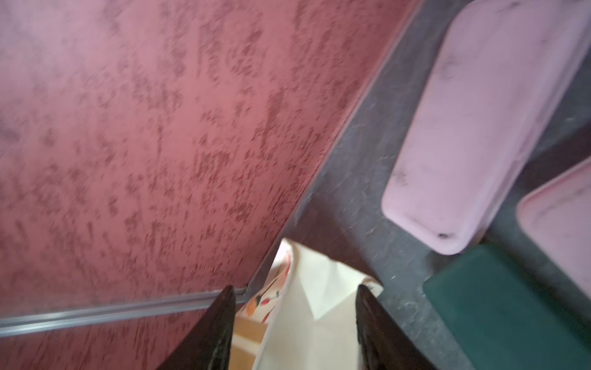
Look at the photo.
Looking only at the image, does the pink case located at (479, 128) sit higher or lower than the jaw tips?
Higher
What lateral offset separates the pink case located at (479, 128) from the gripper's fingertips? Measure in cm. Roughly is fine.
Right: 16cm
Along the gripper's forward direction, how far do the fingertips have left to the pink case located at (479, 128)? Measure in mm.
117mm
